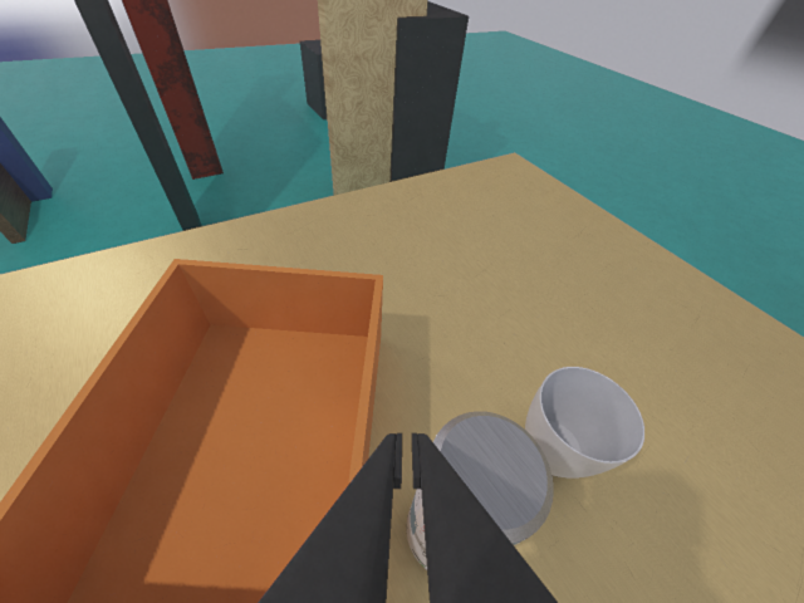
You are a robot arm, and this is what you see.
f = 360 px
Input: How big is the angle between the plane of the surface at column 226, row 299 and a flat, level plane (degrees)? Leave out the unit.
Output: 90
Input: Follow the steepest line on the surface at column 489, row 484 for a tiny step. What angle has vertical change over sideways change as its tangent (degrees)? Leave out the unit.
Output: 0
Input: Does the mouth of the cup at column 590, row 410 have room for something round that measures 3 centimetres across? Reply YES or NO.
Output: YES
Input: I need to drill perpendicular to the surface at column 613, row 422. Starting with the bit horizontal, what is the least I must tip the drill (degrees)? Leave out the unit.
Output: 7
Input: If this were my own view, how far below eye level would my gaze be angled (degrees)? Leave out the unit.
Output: 48
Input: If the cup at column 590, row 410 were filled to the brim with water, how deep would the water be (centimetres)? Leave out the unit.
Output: 7
